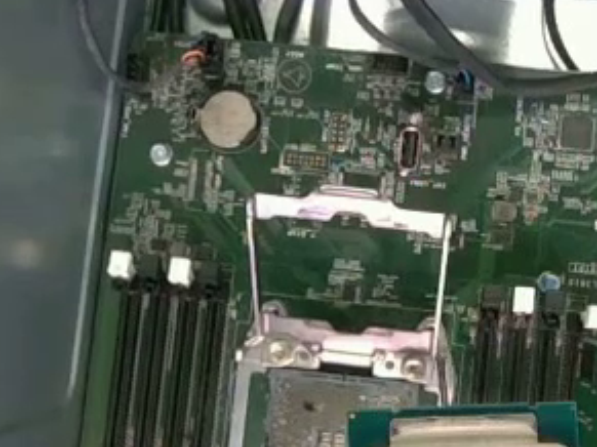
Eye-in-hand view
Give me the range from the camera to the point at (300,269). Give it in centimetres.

28.9

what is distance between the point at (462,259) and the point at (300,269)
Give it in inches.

2.2

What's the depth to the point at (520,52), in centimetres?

29.4

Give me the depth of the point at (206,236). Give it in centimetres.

29.6

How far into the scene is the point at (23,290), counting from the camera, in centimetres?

25.6

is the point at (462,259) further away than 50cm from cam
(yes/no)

No

